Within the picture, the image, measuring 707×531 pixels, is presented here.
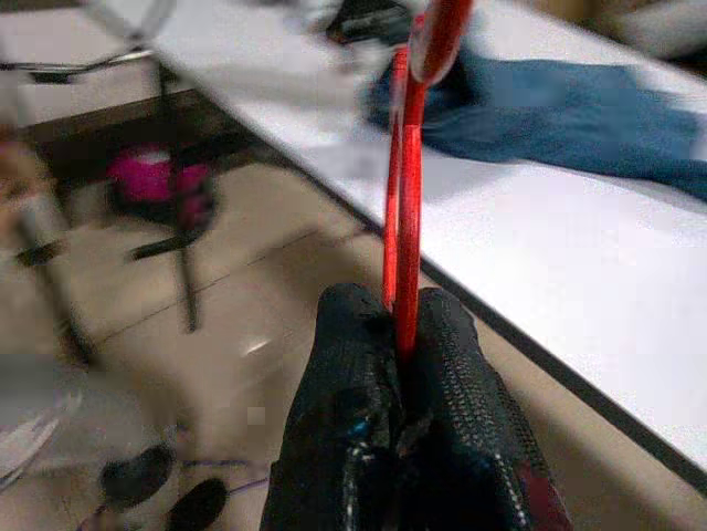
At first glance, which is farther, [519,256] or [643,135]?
[643,135]

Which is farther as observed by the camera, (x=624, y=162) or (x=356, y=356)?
(x=624, y=162)

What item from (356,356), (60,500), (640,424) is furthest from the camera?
(60,500)

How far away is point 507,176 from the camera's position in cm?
37.6

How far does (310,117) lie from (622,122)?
0.294 meters

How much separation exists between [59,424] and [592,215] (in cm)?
50.8

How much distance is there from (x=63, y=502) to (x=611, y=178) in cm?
97.2

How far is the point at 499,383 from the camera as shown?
6.8 centimetres

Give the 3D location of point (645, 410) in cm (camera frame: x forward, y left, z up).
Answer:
(23.8, -15.8, -8.0)

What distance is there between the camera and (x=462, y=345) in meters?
0.069

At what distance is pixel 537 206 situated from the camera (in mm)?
354

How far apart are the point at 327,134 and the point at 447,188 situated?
11.2cm

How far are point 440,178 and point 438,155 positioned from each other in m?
0.033

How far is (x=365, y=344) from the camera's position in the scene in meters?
0.067

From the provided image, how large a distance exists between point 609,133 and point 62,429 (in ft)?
1.912

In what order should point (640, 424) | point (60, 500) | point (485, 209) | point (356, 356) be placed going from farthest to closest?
point (60, 500)
point (485, 209)
point (640, 424)
point (356, 356)

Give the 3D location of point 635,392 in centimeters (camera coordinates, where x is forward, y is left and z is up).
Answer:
(24.6, -15.7, -7.2)

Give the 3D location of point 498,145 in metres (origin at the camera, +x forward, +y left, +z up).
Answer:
(0.388, -0.128, 0.102)

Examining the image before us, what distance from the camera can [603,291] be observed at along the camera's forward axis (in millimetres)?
298

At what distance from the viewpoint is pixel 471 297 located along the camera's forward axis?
278mm

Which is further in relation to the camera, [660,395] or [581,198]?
[581,198]

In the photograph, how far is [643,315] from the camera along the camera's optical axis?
0.288 m

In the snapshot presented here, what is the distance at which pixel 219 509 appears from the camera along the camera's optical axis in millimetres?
787
